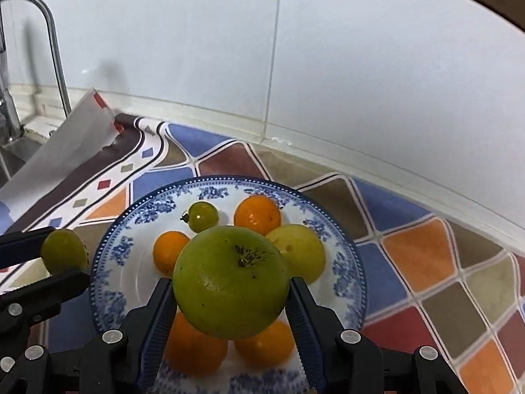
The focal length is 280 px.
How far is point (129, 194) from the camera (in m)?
0.280
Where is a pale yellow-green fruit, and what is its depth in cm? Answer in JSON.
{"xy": [296, 252], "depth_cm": 17.7}
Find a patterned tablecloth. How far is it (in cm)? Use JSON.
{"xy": [452, 259], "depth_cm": 21.0}
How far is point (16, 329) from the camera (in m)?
0.084
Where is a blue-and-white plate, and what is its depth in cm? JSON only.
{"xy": [118, 259], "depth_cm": 20.8}
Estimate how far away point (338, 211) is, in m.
0.255
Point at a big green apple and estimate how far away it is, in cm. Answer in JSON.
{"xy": [229, 281], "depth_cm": 9.9}
